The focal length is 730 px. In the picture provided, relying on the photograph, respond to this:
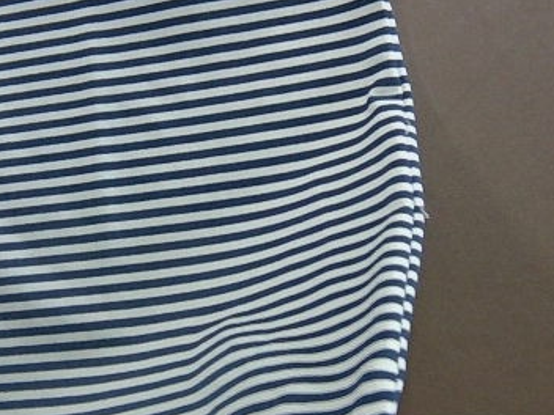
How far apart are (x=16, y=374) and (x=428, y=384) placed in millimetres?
141

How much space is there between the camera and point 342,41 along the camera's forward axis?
258 mm

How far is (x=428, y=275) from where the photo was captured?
0.799 feet

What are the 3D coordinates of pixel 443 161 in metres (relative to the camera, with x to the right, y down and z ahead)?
(0.057, -0.016, 0.248)

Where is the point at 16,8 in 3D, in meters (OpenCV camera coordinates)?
(-0.099, -0.076, 0.278)

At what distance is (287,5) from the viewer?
10.41 inches

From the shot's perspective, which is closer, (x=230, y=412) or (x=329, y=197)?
(x=230, y=412)

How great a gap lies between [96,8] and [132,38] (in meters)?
0.018

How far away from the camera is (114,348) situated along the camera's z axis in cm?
25.1

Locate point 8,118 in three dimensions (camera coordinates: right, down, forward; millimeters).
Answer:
(-99, -33, 270)

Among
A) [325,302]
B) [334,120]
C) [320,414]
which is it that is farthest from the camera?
[334,120]

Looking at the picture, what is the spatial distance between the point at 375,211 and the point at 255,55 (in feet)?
0.243

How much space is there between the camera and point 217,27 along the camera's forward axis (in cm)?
26.8

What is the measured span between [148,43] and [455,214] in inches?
5.02

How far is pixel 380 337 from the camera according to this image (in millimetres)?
214

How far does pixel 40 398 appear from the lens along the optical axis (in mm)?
251

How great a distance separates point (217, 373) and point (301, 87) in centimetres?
10.3

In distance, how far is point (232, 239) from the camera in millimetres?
253

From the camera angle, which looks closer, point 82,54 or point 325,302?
point 325,302

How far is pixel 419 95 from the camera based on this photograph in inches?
9.93

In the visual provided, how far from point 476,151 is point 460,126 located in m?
0.010

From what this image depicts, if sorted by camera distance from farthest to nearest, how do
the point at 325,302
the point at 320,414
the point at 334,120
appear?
the point at 334,120
the point at 325,302
the point at 320,414

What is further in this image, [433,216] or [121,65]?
[121,65]
